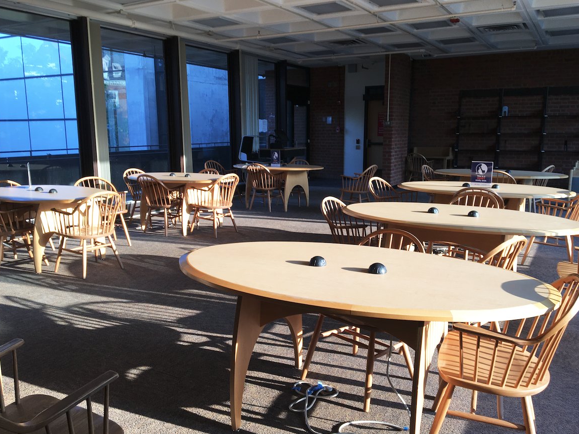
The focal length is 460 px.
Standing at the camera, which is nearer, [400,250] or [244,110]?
[400,250]

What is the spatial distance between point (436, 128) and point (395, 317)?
10.5 meters

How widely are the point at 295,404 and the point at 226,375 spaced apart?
1.52 ft

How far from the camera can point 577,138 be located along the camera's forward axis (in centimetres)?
983

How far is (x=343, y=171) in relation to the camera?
12570mm

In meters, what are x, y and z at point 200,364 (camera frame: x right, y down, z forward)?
(-0.51, 0.84, 2.64)

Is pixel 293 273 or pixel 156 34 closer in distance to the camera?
pixel 293 273

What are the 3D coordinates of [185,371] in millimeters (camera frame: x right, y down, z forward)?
(-576, 853, 2555)

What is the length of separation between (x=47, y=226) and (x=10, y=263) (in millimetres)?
699

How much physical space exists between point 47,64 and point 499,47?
8450mm

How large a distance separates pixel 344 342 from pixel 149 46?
6.77 metres

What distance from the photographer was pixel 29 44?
604cm

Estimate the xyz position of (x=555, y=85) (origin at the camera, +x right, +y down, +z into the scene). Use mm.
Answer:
(5650, -2801, 9849)

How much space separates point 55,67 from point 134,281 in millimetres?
3931

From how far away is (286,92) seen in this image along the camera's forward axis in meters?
11.5

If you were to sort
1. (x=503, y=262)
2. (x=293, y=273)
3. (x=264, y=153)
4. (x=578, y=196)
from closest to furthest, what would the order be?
(x=293, y=273)
(x=503, y=262)
(x=578, y=196)
(x=264, y=153)

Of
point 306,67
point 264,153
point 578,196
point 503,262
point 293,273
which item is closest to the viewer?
point 293,273

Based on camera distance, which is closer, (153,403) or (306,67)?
(153,403)

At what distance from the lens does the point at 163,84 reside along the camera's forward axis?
8.18 meters

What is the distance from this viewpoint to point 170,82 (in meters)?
8.20

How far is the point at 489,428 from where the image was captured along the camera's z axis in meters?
2.07

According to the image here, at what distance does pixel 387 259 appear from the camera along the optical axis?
7.20 feet

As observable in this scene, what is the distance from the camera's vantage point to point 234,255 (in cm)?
222
